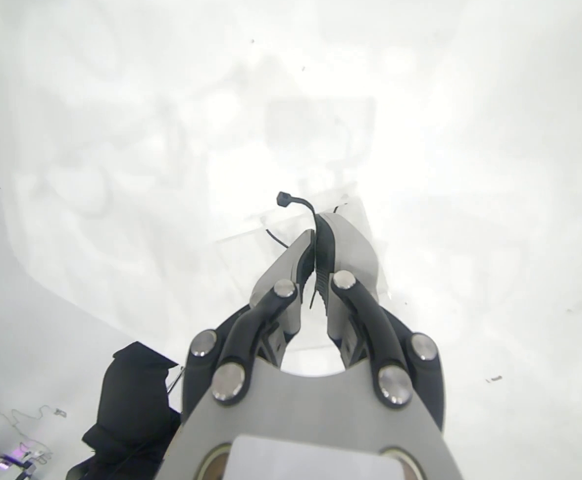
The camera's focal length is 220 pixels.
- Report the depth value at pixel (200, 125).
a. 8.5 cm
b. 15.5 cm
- b
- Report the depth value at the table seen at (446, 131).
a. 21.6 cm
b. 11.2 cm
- b
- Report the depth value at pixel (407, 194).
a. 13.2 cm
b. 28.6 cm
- a
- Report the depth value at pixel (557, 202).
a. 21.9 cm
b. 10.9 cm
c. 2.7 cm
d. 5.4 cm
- b
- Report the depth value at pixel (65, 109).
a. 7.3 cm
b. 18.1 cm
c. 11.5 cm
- b
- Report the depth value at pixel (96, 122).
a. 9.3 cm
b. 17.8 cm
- b
